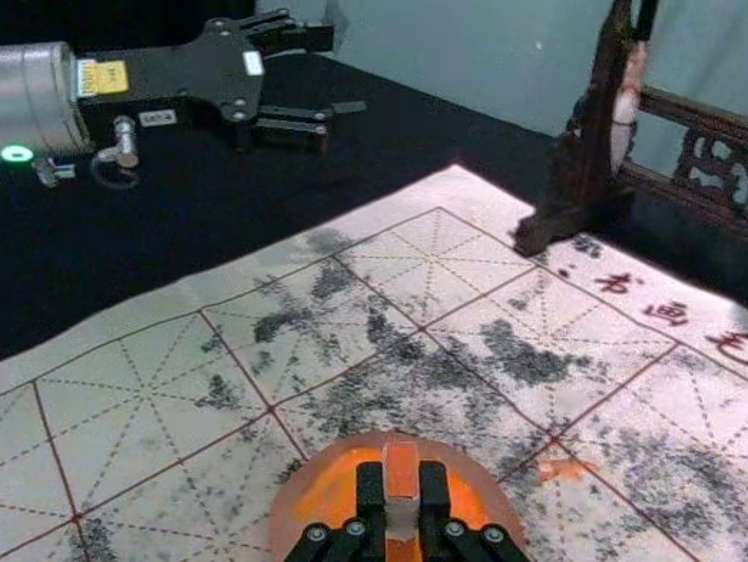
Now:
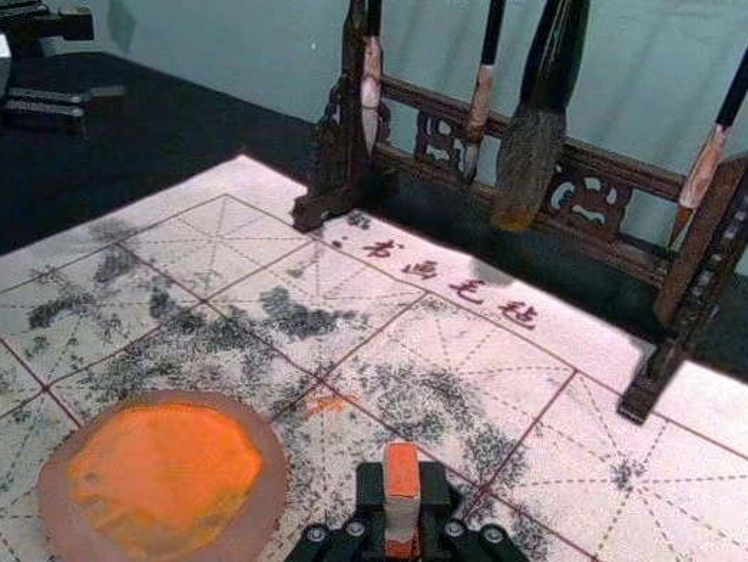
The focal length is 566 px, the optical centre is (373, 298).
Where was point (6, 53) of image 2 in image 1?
[259, 71]
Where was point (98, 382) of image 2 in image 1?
[319, 408]
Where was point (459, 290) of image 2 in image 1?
[719, 344]
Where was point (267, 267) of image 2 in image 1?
[487, 295]
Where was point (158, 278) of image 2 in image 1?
[374, 298]
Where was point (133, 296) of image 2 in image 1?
[350, 315]
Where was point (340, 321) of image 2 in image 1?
[573, 368]
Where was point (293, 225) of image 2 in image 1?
[513, 248]
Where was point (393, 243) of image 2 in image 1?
[630, 276]
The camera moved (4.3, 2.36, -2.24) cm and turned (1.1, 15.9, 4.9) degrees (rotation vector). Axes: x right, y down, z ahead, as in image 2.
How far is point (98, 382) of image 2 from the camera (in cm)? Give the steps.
In image 1: (319, 408)
Lens distortion: small
Corrected for the turn = (319, 408) rotated by (-1.1, -15.9, -4.9) degrees = (163, 439)
Parallax in x = 163 − 98 = 65 px
Pixels from centre = 163 − 373 = -210 px
Depth = (focal length × move right − pixels from centre × move ahead) / parallax = (566 × 4.3 − (-210) × (-2.24)) / 65 = (2433.8 − 470.4) / 65 = 1963.4 / 65 = 30.2 cm
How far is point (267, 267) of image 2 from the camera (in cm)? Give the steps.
In image 1: (487, 295)
Lens distortion: small
Corrected for the turn = (487, 295) rotated by (-1.1, -15.9, -4.9) degrees = (328, 303)
Parallax in x = 328 − 267 = 61 px
Pixels from centre = 328 − 373 = -45 px
Depth = (focal length × move right − pixels from centre × move ahead) / parallax = (566 × 4.3 − (-45) × (-2.24)) / 61 = (2433.8 − 100.8) / 61 = 2333 / 61 = 38.2 cm
